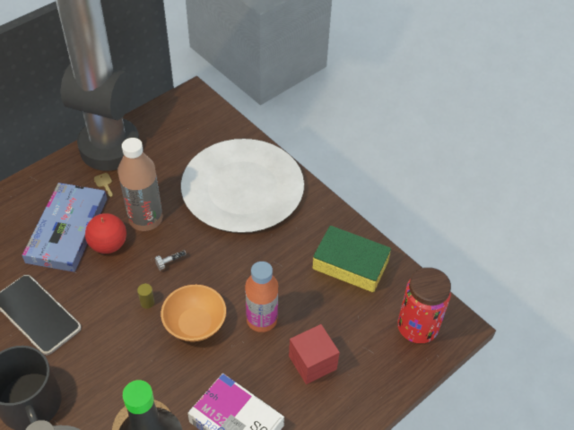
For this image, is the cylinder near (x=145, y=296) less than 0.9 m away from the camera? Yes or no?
No.
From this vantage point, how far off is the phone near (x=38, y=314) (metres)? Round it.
1.2
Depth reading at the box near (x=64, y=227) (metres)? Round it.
1.3
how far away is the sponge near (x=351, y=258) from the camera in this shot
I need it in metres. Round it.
1.2
